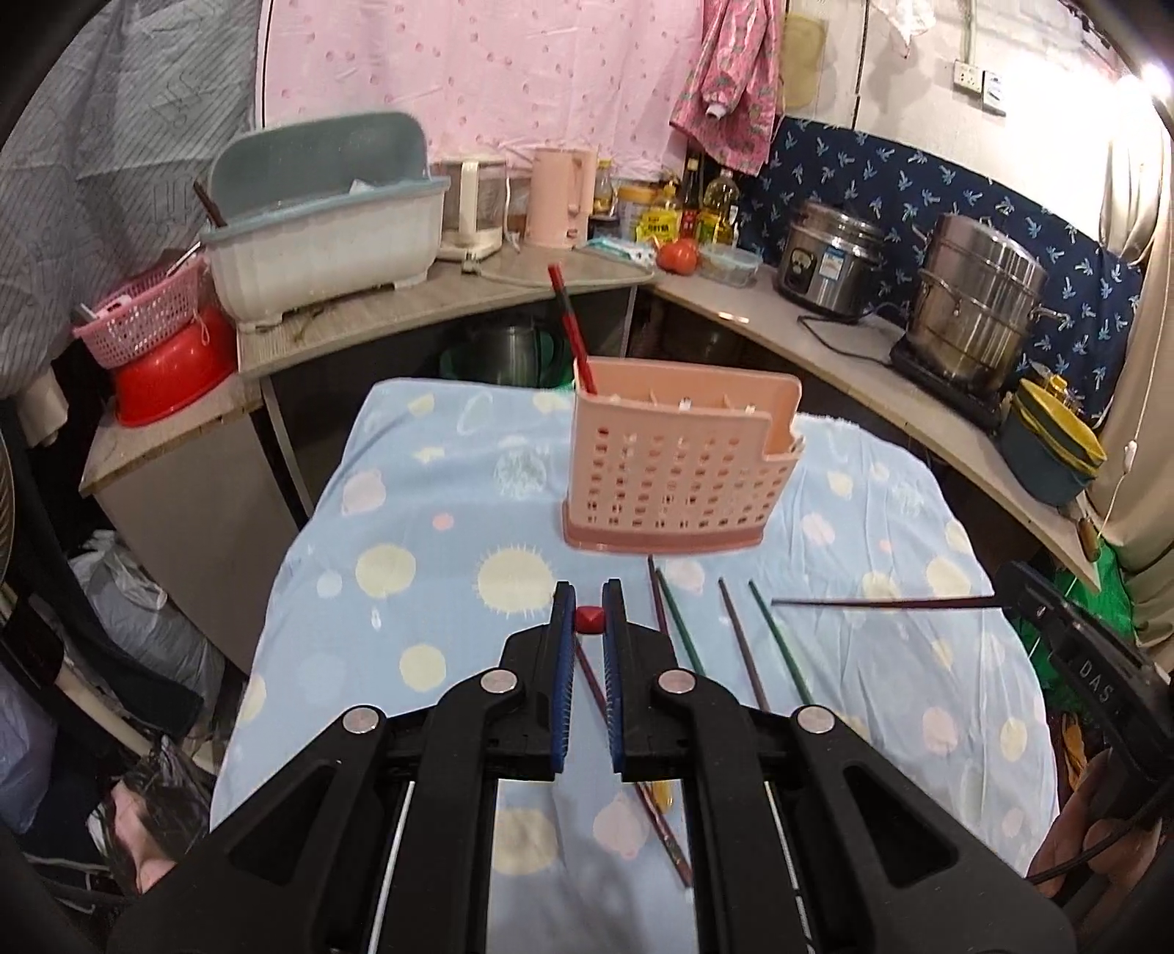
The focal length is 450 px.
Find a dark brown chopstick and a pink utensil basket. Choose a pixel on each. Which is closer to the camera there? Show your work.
Dark brown chopstick: at (662, 829), depth ≈ 21.2 cm
Pink utensil basket: at (682, 455), depth ≈ 32.5 cm
Depths: 21.2 < 32.5
Answer: dark brown chopstick
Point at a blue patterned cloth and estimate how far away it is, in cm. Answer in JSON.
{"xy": [899, 187], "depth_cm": 80.4}
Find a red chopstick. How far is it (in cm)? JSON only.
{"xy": [556, 273], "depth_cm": 30.3}
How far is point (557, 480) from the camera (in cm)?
44.3
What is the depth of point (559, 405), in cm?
53.3
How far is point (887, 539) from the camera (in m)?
0.417
